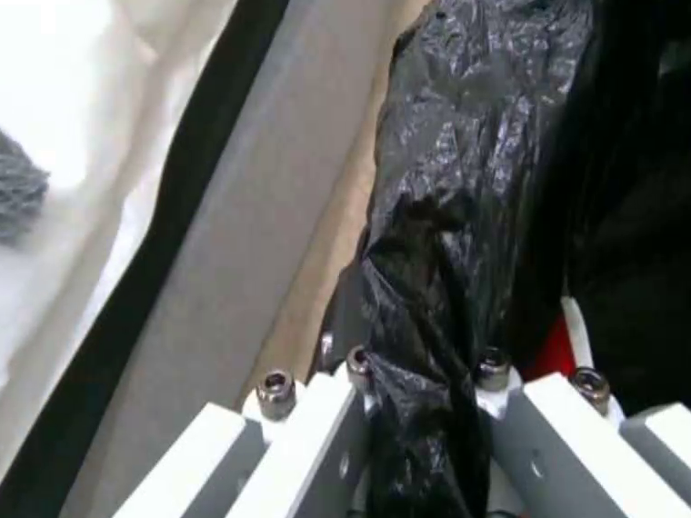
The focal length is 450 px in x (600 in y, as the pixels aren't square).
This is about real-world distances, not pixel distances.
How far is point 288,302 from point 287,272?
3.1cm

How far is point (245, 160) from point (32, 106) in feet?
0.832

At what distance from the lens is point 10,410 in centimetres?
24.7

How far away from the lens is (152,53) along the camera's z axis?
294mm

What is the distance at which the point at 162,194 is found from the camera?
1.283 feet

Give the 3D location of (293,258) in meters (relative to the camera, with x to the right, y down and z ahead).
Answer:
(-0.067, -0.001, 0.585)

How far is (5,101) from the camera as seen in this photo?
0.698 feet

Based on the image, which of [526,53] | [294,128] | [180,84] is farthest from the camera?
[294,128]

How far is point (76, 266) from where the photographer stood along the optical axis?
10.39 inches

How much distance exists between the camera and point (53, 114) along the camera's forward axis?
23.2 centimetres

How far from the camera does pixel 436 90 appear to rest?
0.386ft

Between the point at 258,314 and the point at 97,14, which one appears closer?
the point at 97,14

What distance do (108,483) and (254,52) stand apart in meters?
0.347

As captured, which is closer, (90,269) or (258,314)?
(90,269)

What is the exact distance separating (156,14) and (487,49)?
0.248 meters

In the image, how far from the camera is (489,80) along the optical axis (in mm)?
114

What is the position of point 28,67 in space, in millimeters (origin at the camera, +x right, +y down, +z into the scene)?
(-154, -70, 220)

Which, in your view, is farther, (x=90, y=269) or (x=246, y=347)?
(x=246, y=347)

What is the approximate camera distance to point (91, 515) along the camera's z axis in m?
0.404

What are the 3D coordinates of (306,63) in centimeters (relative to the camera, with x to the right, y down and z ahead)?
(-4.6, -17.9, 54.0)

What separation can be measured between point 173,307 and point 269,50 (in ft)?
0.784

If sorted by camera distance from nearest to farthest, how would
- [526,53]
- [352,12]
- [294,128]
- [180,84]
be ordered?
[526,53], [180,84], [294,128], [352,12]

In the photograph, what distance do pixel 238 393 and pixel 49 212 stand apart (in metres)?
0.342
